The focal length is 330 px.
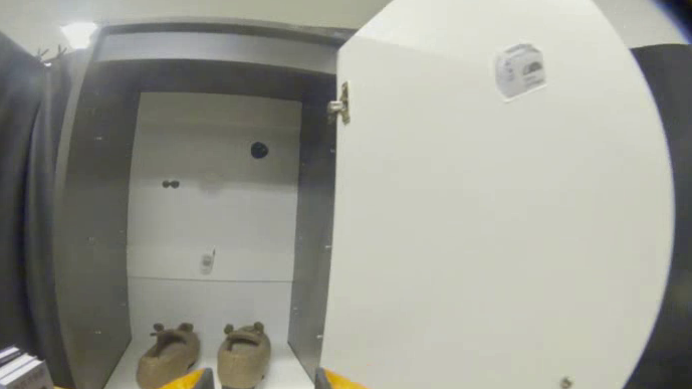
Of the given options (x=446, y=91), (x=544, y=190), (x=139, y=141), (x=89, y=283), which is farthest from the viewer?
(x=139, y=141)

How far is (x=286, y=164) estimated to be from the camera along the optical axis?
0.731 meters

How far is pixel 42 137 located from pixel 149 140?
1.539 feet

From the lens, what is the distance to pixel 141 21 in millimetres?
386

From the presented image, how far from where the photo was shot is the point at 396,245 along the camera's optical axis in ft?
1.085

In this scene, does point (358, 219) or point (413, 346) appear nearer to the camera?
point (413, 346)

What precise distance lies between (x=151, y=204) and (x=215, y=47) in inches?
15.81

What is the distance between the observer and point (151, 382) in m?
0.364

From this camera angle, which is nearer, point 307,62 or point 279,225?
point 307,62

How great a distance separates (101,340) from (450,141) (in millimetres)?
609

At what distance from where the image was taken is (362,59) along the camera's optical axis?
42.0cm

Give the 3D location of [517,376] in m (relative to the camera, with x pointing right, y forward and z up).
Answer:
(0.125, 0.167, -0.129)

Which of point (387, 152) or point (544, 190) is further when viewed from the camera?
point (387, 152)

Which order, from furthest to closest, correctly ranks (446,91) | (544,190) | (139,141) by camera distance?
(139,141)
(446,91)
(544,190)

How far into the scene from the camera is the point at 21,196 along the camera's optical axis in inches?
23.49

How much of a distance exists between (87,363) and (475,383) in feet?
1.732

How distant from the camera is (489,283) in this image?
213 millimetres

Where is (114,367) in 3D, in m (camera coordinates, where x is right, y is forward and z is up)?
(-0.417, 0.414, -0.359)

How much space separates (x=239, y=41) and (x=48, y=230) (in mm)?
792

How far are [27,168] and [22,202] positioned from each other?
0.121m

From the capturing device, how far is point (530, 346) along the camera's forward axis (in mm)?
167

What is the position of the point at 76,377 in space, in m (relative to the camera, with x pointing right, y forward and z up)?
(-0.384, 0.284, -0.297)

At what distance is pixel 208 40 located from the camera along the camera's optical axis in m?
0.444
